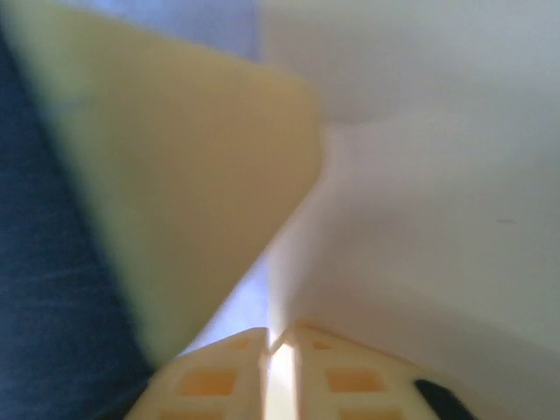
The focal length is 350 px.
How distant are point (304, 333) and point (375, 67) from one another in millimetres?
61

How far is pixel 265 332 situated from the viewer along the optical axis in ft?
0.285

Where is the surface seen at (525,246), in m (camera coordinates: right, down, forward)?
(0.037, 0.005, 0.052)

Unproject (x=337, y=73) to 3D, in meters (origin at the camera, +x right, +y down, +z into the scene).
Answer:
(0.011, -0.028, 0.068)

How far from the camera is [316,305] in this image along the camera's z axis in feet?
0.290

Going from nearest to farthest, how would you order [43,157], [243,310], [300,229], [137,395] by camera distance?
1. [43,157]
2. [137,395]
3. [300,229]
4. [243,310]

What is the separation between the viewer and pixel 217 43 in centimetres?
9.2

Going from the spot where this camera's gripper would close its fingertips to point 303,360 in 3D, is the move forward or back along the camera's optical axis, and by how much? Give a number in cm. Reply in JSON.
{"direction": "back", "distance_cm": 2.2}

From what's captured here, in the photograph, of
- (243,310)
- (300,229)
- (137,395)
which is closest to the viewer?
(137,395)

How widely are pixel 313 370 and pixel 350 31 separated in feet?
0.215

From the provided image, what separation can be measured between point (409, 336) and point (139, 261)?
5.9 cm

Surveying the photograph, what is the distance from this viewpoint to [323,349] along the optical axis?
0.251 ft

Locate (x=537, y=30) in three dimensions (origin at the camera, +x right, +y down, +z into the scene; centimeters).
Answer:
(3.4, -2.4, 4.5)

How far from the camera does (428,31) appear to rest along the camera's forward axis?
0.180 feet

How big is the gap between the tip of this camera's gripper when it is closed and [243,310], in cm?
2.5

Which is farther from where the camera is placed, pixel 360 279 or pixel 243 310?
pixel 243 310

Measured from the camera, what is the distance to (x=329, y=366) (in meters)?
0.069

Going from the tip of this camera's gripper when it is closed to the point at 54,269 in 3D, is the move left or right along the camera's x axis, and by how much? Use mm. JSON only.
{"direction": "left", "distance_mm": 20}

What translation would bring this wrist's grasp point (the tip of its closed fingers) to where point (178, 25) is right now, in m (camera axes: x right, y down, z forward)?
(-0.031, -0.092, 0.010)

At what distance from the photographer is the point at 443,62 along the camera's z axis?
54mm

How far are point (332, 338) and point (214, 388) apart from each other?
29mm

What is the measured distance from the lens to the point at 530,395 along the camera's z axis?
5.6cm

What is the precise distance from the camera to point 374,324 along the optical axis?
7.6 cm

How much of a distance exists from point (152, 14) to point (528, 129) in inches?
4.44

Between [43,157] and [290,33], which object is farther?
[290,33]

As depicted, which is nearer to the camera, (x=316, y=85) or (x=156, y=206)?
(x=156, y=206)
